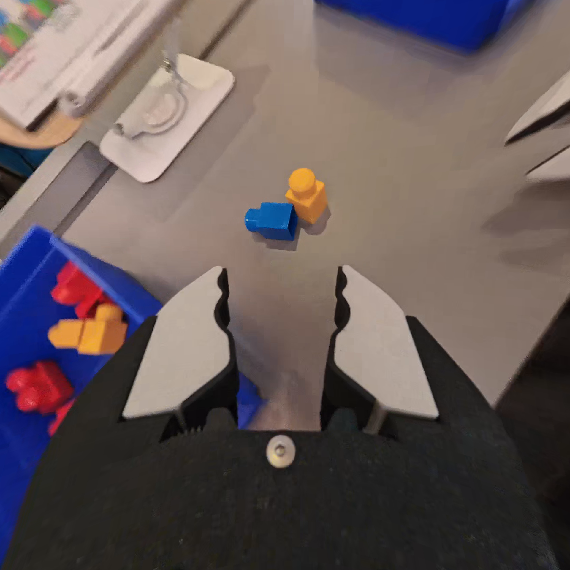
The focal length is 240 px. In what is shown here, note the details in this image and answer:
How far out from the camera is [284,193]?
1.002 ft

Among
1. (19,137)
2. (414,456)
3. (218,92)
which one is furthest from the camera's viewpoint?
(218,92)

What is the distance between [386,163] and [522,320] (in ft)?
0.682

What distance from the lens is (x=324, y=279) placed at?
0.266 m

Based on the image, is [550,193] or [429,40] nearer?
[550,193]

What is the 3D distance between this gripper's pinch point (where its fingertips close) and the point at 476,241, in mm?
215

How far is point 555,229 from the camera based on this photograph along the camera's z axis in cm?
22.2

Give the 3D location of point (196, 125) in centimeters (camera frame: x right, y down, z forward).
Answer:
(-13.6, -24.6, 36.9)

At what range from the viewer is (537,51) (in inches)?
10.46

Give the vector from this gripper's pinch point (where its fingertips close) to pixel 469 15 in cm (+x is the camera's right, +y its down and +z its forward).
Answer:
(20.0, -28.1, 11.5)

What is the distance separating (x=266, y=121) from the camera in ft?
1.118

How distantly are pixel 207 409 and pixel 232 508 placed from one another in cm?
2.9

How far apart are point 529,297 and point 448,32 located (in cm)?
31.8

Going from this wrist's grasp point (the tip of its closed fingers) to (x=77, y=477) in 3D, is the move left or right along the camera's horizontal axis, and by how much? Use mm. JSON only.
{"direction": "left", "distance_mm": 41}

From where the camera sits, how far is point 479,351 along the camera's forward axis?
214 mm

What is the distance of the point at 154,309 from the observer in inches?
9.81

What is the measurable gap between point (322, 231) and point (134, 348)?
23.8cm

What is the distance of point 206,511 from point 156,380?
36mm

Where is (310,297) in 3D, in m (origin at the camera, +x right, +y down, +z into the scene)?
(0.028, 0.014, 0.265)

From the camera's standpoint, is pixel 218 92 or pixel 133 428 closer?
pixel 133 428

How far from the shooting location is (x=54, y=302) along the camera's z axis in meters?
0.296

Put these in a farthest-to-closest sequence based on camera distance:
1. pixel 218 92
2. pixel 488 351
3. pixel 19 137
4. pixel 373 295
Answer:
pixel 218 92
pixel 19 137
pixel 488 351
pixel 373 295

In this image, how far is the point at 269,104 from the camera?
34.8 cm

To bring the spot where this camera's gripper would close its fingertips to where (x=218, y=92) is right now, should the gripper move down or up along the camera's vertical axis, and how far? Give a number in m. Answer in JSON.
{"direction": "up", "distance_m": 0.291}

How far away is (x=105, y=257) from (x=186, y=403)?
0.385 meters

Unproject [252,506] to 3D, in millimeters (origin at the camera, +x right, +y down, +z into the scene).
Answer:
(-6, 39, 42)
